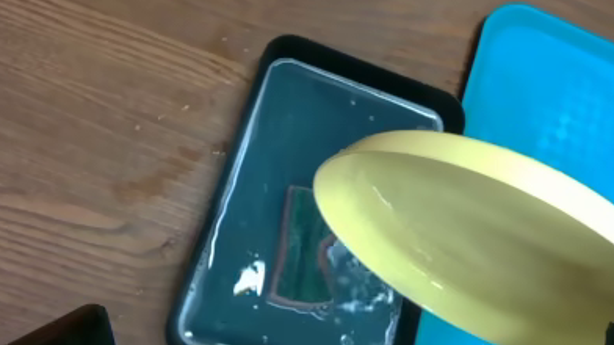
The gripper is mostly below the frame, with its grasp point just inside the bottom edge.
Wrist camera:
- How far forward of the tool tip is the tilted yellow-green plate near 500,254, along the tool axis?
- 14.3 centimeters
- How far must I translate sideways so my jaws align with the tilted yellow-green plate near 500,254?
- Right: 7.3 centimeters
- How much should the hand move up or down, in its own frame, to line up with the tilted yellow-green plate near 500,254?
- Down: 9.1 centimeters
